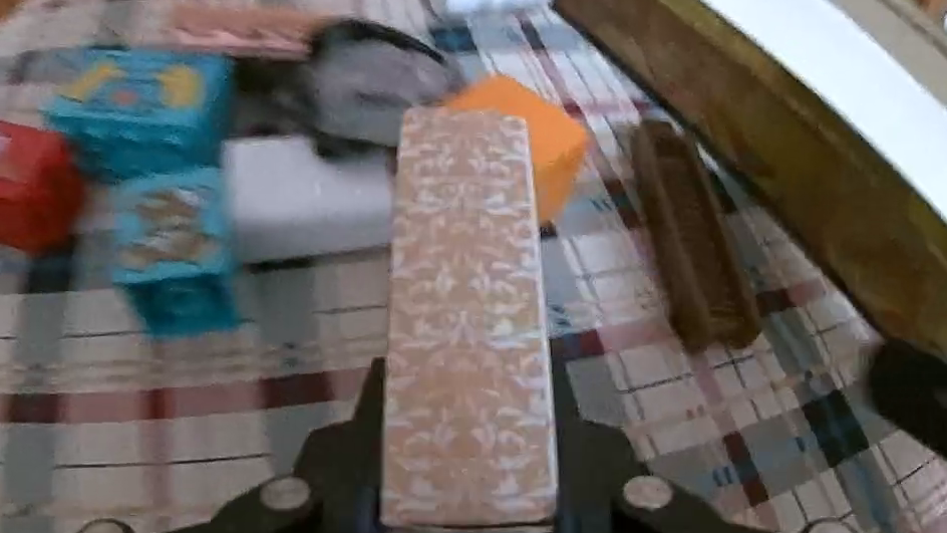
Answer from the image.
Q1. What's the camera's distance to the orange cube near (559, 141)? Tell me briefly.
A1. Maybe 7.4 inches.

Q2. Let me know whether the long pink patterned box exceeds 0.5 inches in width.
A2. yes

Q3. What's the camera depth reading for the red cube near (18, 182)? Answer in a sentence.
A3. The red cube near (18, 182) sits about 6.2 inches away.

